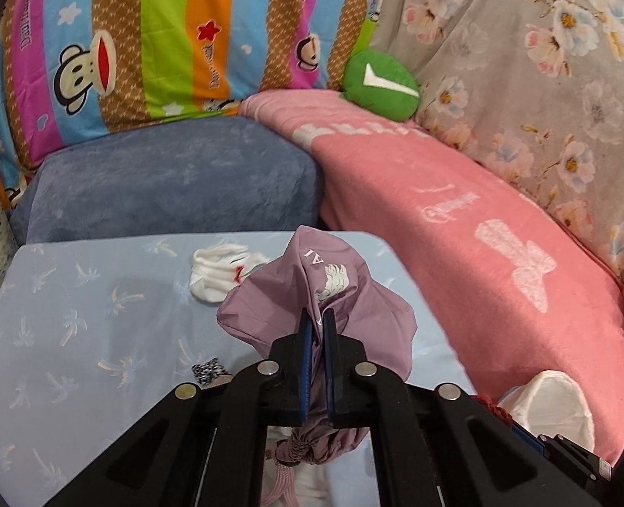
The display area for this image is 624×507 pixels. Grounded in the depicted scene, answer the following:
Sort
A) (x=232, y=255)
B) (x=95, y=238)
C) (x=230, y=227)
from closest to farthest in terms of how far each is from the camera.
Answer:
1. (x=232, y=255)
2. (x=95, y=238)
3. (x=230, y=227)

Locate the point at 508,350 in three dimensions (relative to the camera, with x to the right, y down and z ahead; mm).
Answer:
(346, 175, 359)

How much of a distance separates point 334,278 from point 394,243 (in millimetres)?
427

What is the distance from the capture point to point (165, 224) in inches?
17.69

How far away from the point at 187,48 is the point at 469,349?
977mm

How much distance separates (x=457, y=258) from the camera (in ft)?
1.368

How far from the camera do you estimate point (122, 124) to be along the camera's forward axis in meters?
0.554

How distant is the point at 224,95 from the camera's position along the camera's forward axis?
726 mm

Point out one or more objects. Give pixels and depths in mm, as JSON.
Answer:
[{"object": "mauve drawstring bag", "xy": [315, 294], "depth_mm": 114}]

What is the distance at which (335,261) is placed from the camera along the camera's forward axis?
0.437ft

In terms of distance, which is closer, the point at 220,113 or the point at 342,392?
the point at 342,392

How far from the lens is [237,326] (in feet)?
0.423

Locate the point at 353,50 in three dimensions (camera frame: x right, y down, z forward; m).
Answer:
(0.165, -0.846, 0.876)

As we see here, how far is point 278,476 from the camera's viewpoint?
16.7 cm

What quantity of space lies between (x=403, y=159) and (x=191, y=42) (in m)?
0.670

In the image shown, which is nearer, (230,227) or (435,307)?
(435,307)

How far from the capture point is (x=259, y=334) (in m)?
0.130

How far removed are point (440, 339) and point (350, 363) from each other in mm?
300
